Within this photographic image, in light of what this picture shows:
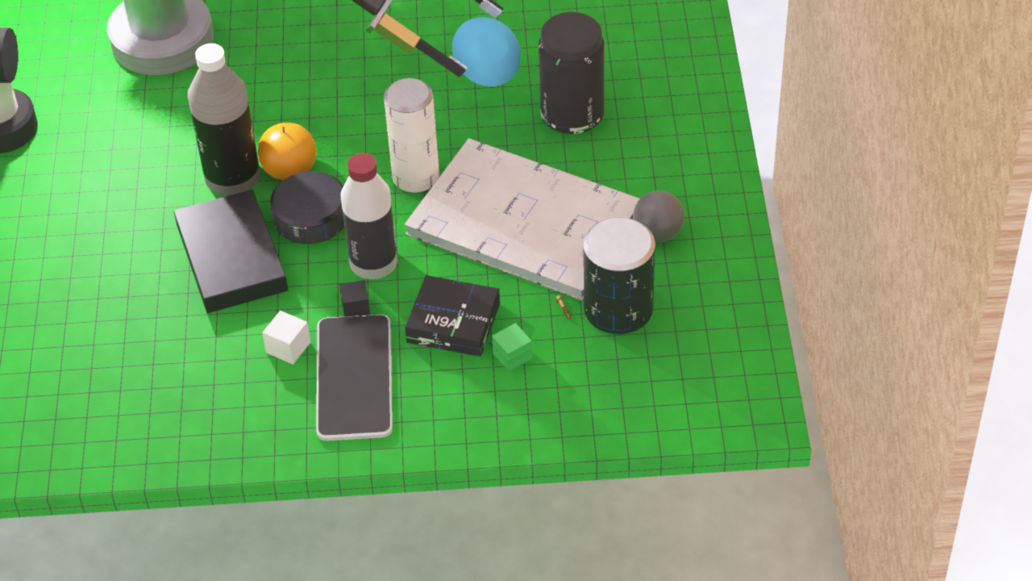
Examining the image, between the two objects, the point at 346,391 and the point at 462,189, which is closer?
the point at 346,391

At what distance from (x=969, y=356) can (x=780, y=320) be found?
26.1cm

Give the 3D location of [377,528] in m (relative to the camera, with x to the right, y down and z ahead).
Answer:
(-0.190, 0.327, 2.928)

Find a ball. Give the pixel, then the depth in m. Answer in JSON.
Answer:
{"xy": [660, 215], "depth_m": 2.300}

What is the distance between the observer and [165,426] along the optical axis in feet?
7.20

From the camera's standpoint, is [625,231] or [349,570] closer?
[625,231]

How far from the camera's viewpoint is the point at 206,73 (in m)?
2.29

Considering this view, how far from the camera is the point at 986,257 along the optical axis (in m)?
1.96

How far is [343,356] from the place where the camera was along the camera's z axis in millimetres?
2237

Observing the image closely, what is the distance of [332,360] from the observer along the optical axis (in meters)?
2.23

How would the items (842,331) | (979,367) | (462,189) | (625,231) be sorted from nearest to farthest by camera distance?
(979,367)
(625,231)
(462,189)
(842,331)

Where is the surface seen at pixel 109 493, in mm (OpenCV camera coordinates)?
(-409, 204, 2140)

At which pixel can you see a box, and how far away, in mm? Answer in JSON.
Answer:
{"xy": [230, 251], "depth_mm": 2317}

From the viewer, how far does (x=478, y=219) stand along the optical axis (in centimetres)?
234.9

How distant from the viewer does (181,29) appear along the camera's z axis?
99.97 inches

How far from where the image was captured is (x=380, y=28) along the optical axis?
7.754ft

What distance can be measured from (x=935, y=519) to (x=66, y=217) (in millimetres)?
1013

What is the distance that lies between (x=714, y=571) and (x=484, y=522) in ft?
1.06

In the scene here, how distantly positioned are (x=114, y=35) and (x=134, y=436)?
58.1 cm
